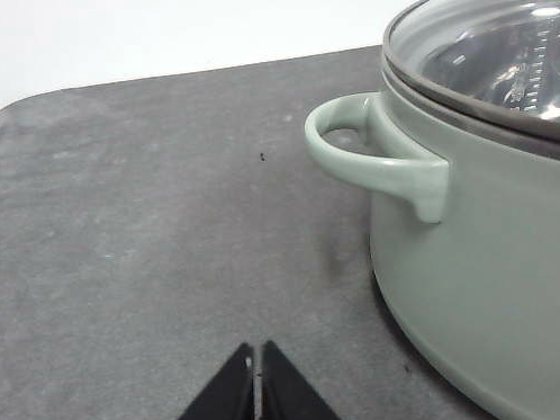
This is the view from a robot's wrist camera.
Estimate how far from the lens point <189, 198> is. (in inches) Just the number.
Answer:
17.1
i need the depth for point <218, 50>
(in inches) Just the number.
Answer:
28.7
Tell me the distance from the viewpoint to point <379, 302>. (in inches) Just the number.
Answer:
11.9
What depth does the camera see point <289, 343> at (inches)? Just the number.
Answer:
11.1
